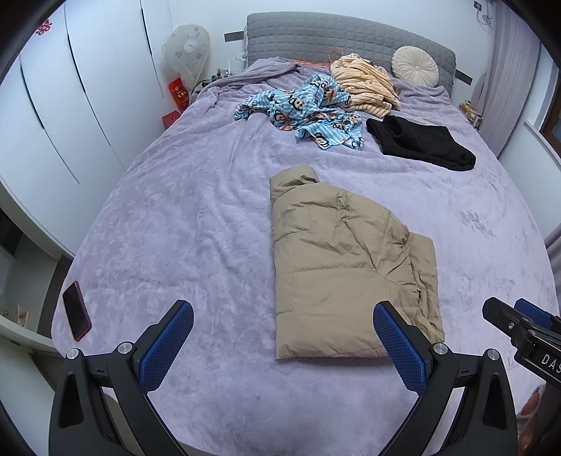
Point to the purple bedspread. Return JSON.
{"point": [196, 218]}

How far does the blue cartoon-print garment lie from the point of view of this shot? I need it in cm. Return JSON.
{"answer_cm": 65.8}

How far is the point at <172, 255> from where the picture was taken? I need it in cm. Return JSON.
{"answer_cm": 44.4}

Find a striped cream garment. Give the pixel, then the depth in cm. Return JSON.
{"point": [365, 84], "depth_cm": 78.8}

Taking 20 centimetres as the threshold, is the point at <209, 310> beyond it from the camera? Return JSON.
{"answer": true}

